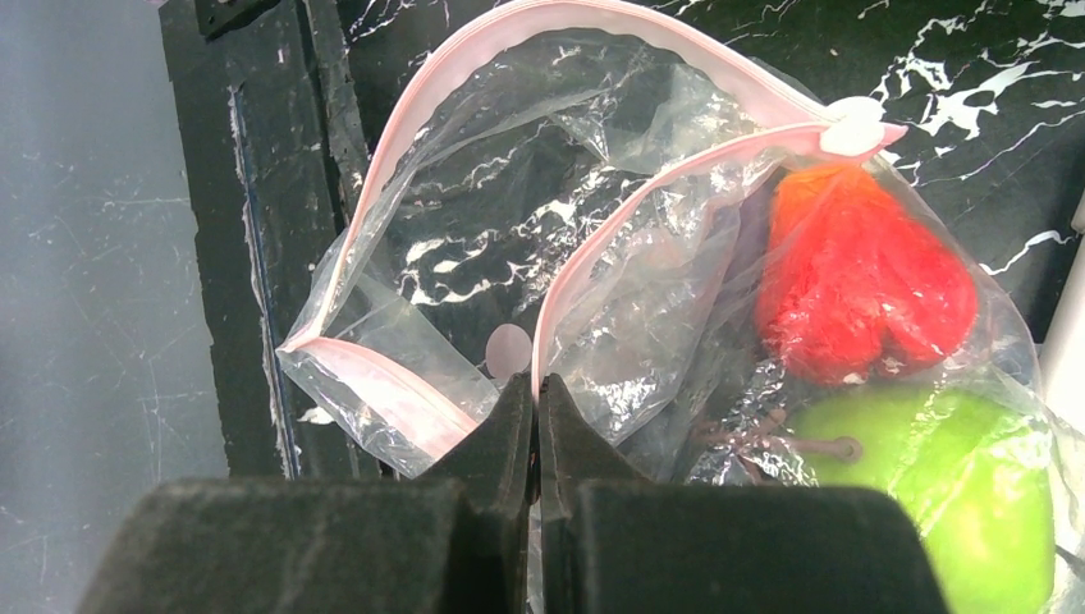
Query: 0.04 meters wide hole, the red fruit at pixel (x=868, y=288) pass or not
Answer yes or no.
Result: No
